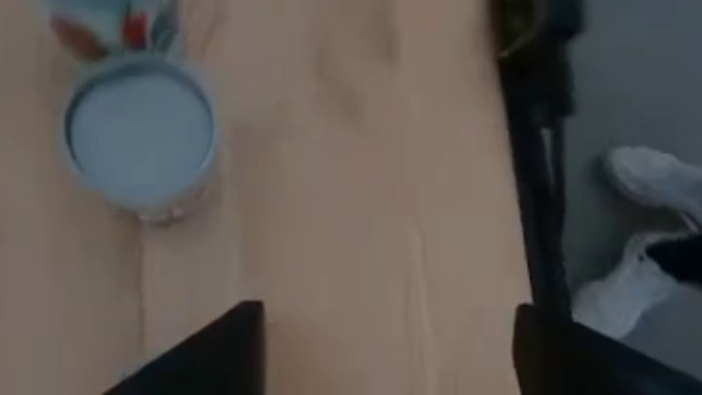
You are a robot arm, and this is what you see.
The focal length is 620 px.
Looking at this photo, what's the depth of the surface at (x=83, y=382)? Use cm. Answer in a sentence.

The depth at the surface at (x=83, y=382) is 27.9 cm.

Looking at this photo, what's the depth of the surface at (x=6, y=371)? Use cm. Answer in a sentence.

The depth at the surface at (x=6, y=371) is 27.5 cm.

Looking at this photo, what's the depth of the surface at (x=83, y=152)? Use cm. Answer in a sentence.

The depth at the surface at (x=83, y=152) is 25.3 cm.

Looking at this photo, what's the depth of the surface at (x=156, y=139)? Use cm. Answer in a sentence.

The depth at the surface at (x=156, y=139) is 26.2 cm.

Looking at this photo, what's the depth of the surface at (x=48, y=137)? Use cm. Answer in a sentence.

The depth at the surface at (x=48, y=137) is 30.4 cm.

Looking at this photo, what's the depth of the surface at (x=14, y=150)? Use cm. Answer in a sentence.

The depth at the surface at (x=14, y=150) is 29.9 cm.

